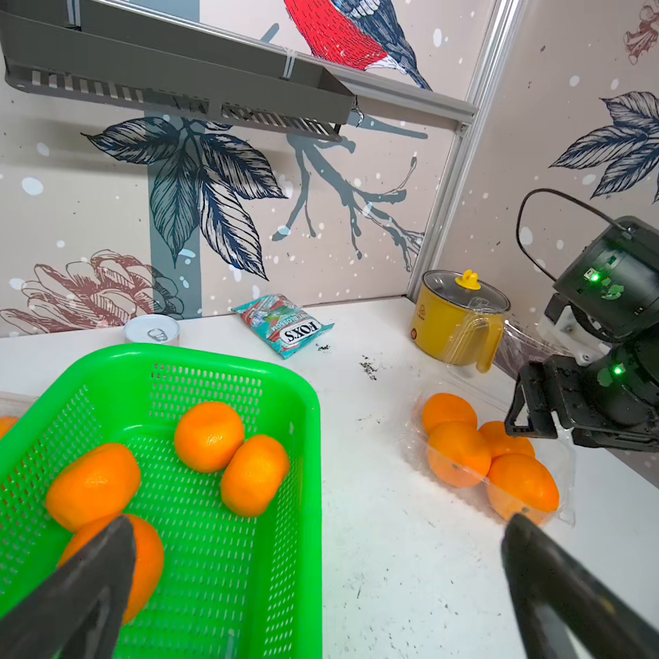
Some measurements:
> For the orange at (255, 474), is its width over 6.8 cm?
nope
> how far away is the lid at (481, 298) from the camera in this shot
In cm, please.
approx. 69.9 cm
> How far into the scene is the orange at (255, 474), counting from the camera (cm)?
approx. 35.6 cm
